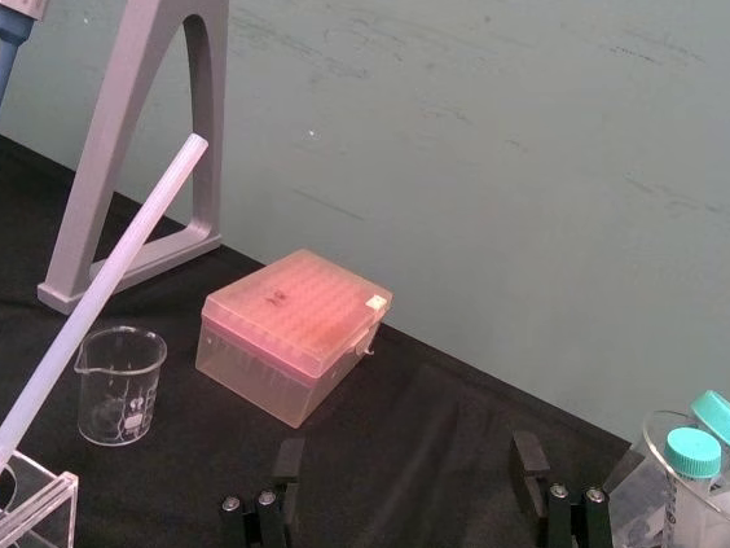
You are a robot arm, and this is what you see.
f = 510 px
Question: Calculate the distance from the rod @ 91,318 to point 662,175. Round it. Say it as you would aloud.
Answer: Sixty-one centimetres.

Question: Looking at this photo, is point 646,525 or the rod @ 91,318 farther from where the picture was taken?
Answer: Point 646,525.

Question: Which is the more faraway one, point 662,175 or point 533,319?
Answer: Point 533,319.

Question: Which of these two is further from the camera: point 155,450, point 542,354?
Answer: Point 542,354.

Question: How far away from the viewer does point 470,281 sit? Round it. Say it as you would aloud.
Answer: Sixty-nine centimetres.

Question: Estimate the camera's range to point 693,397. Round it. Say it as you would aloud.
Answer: Sixty-four centimetres.

